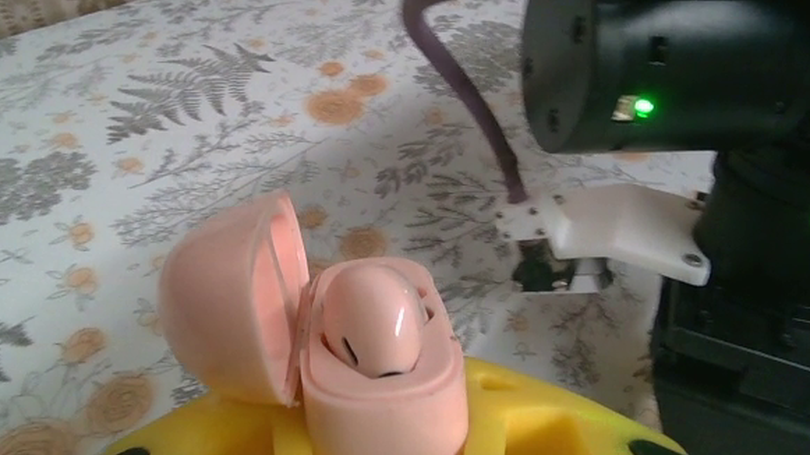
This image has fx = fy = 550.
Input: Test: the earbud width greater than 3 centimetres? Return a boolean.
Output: false
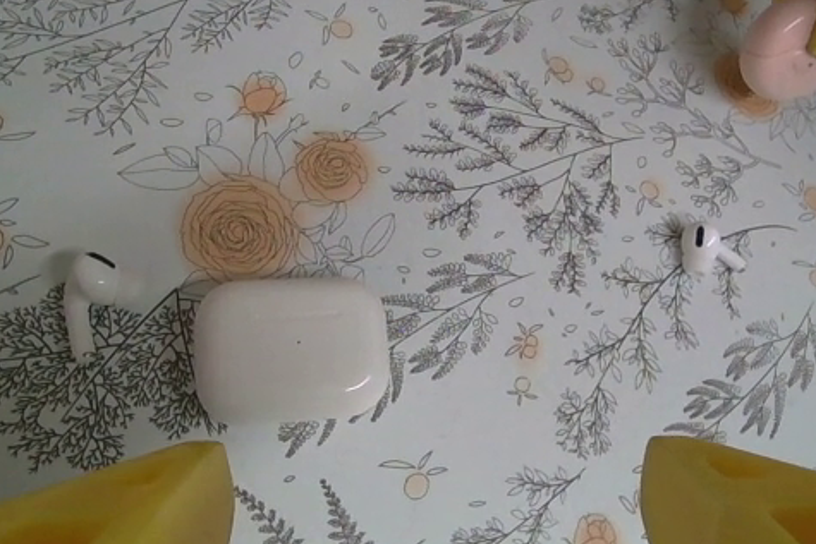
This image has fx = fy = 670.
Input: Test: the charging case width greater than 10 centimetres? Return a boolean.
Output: false
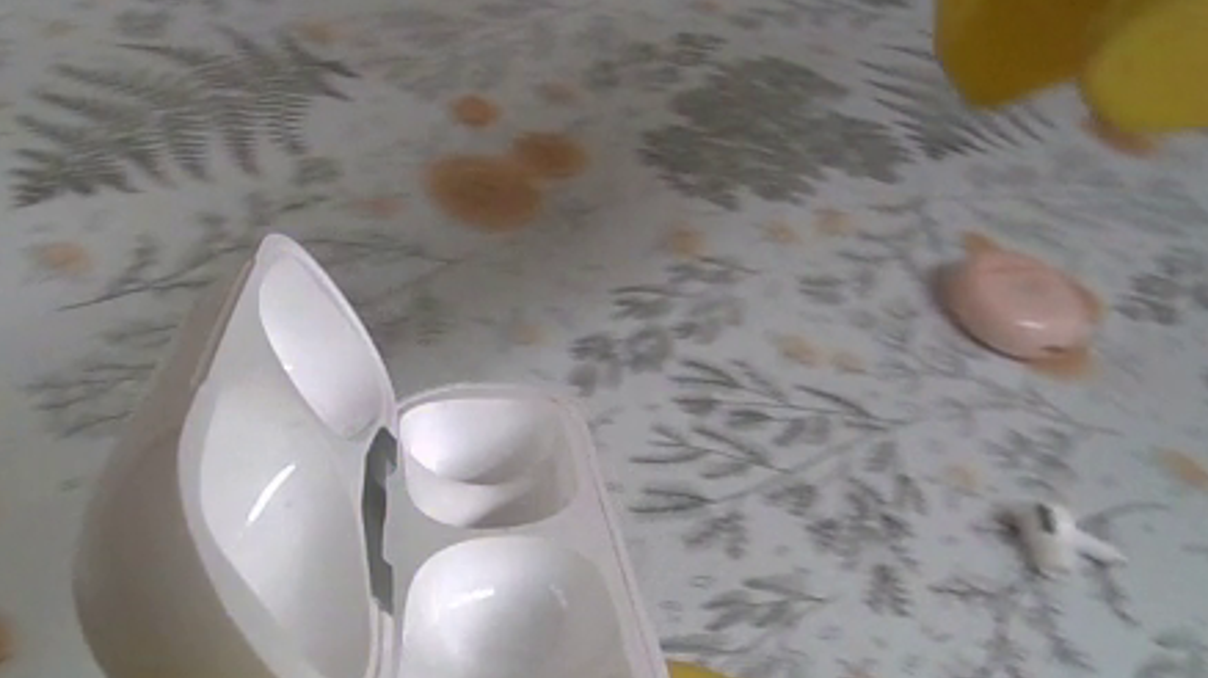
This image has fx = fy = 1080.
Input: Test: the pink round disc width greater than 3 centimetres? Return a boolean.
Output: true
